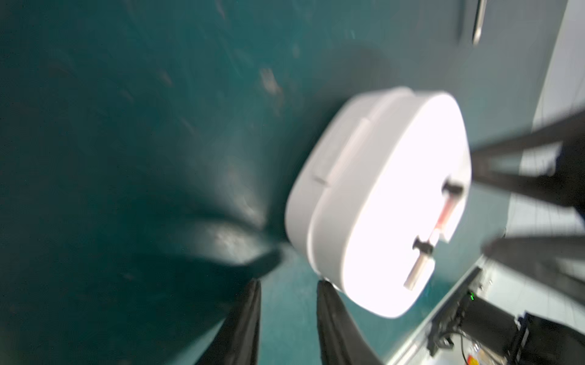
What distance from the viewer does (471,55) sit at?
175mm

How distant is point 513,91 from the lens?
0.278m

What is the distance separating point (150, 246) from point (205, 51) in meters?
0.061

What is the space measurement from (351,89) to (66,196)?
4.37 inches

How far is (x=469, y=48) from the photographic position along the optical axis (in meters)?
0.170

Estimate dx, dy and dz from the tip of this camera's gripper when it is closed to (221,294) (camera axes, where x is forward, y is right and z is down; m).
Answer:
(-0.009, -0.029, -0.004)

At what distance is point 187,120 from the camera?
0.065 m

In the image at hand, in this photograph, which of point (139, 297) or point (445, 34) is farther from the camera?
point (445, 34)

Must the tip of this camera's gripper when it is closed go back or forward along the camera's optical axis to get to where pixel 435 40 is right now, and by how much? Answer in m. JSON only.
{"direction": "forward", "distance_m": 0.042}

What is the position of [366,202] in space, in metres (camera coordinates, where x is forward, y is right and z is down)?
(0.070, 0.026, 0.008)

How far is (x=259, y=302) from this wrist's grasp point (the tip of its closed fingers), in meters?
0.016

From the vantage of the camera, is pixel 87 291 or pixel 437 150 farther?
pixel 437 150

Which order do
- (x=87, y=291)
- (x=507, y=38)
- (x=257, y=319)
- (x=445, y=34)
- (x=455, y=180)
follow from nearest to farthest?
(x=87, y=291) → (x=257, y=319) → (x=455, y=180) → (x=445, y=34) → (x=507, y=38)

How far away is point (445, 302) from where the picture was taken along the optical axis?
1.029 ft

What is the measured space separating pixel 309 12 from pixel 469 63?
0.179 metres

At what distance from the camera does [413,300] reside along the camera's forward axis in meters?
0.115

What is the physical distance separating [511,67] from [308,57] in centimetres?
32.3

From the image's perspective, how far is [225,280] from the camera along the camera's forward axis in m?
0.086

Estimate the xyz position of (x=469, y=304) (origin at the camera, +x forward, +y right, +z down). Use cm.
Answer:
(34.1, 29.9, 19.9)

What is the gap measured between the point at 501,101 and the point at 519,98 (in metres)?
0.092

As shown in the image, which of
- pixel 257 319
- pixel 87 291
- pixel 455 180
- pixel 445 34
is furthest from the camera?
pixel 445 34

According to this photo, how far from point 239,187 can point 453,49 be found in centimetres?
18.6

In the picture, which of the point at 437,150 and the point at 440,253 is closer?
the point at 437,150

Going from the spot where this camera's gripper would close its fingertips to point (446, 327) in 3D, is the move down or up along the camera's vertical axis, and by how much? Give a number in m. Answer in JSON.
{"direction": "down", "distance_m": 0.164}

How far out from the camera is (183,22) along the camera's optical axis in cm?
5.9

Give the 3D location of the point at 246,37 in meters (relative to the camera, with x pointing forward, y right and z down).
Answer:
(0.069, -0.015, -0.044)

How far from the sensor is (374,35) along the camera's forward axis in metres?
0.103
